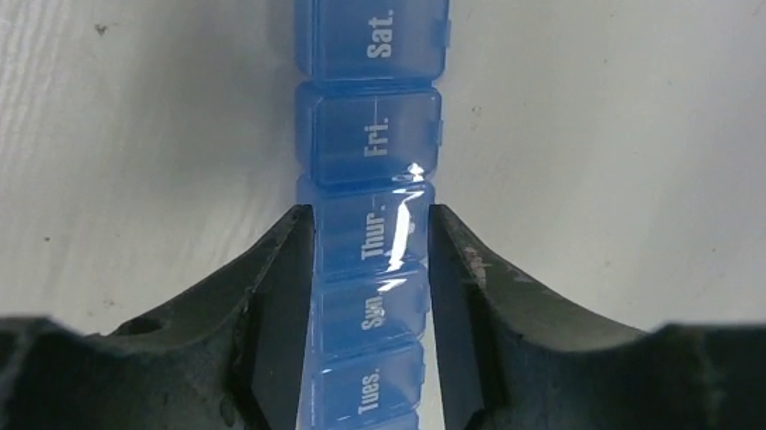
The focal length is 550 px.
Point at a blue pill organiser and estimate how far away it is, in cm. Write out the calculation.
Pixel: (366, 28)
Edges: (295, 29), (449, 29)
Span in the image = 449 - 295 = 154 px
Real span ≈ 4.1 cm
Distance from the camera = focal length × real span / span in the image = 550 × 4.1 / 154 = 14.6 cm
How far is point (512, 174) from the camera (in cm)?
20.5
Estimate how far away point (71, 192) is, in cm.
14.7
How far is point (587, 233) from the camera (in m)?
0.231
